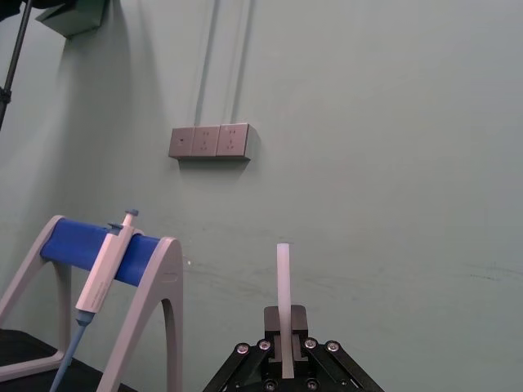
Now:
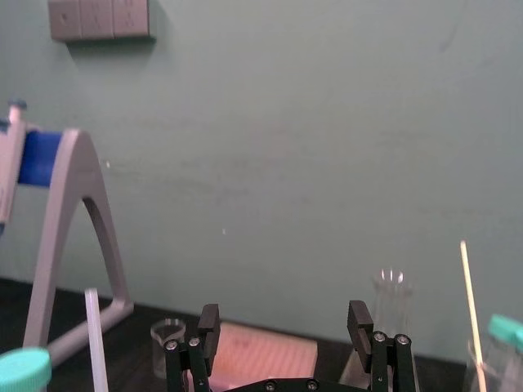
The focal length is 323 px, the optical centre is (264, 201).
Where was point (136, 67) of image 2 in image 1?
[229, 181]
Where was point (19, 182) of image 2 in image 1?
[115, 278]
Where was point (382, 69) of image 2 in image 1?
[467, 199]
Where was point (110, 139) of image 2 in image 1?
[196, 240]
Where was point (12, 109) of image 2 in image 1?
[127, 216]
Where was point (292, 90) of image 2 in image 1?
[371, 212]
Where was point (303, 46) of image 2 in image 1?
[383, 172]
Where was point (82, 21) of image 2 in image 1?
[193, 144]
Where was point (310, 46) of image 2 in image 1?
[390, 173]
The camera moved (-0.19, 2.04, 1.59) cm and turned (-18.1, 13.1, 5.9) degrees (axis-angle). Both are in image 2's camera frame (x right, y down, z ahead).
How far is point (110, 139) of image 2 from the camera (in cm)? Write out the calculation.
Same point in image 1: (196, 240)
Lens distortion: small
Corrected for the turn = (196, 240) rotated by (18.1, -13.1, -5.9) degrees = (111, 147)
Shift in y = 147 − 139 = 8 px, too small to triangulate
Depth by eye ≈ 80.2 cm
